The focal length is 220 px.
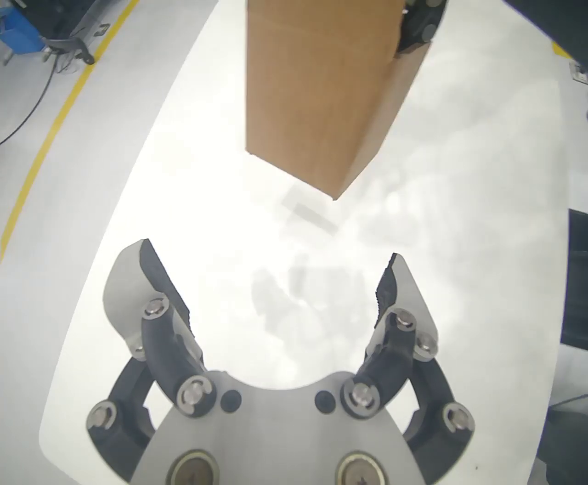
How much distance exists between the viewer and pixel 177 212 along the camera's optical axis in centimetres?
29.8

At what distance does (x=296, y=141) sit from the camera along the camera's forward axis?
12.7cm

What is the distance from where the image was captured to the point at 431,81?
299 millimetres

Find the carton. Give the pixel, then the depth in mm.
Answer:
(316, 92), 103 mm

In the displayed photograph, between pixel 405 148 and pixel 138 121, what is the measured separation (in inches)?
56.97

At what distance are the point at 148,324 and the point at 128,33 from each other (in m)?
2.251

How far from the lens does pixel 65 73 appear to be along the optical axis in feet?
4.684

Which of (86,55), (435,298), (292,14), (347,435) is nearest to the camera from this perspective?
(347,435)

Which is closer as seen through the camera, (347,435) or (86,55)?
(347,435)

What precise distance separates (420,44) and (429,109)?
0.783 ft

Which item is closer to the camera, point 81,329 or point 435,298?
point 435,298

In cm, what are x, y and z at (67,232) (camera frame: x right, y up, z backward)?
(-115.3, 7.7, -112.7)

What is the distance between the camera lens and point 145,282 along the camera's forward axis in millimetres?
87

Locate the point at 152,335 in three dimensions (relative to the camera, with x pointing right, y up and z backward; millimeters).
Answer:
(-43, -30, -72)

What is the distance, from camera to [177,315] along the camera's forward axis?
82 mm

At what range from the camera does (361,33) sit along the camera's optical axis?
0.080 meters

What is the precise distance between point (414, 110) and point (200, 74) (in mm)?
333

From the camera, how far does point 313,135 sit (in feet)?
0.390
